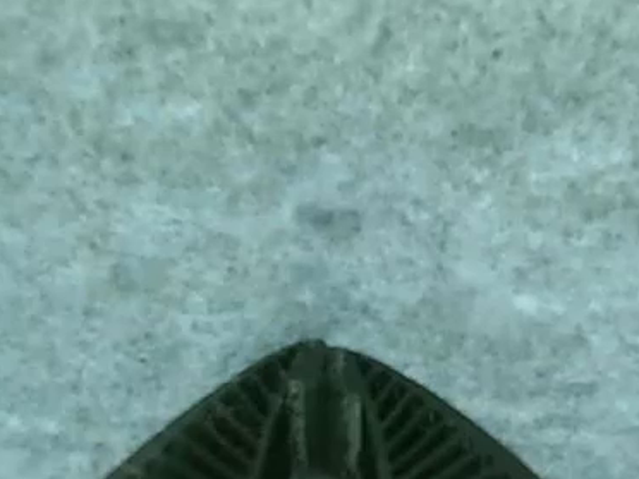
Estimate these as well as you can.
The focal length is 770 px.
[request] What depth would a depth sensor at the camera report for point column 59, row 72? Use meters.
[reply] About 0.119m.
[request] Give me the depth of point column 45, row 435. Use meters.
[reply] About 0.125m.
[request] What's the distance between point column 45, row 435 and point column 330, row 320? Use meters.
[reply] About 0.048m.
[request] Does point column 279, row 138 sit beyond the 0.079m mark from the camera? Answer yes or no.
[reply] Yes.
[request] So how far away from us is point column 502, row 12 in this picture? Use meters.
[reply] About 0.110m.
[request] Looking at this photo, what's the depth of point column 50, row 411? Use meters.
[reply] About 0.125m.
[request] Based on this photo, what's the distance between point column 196, row 95 and point column 59, row 72? Use meters.
[reply] About 0.021m.
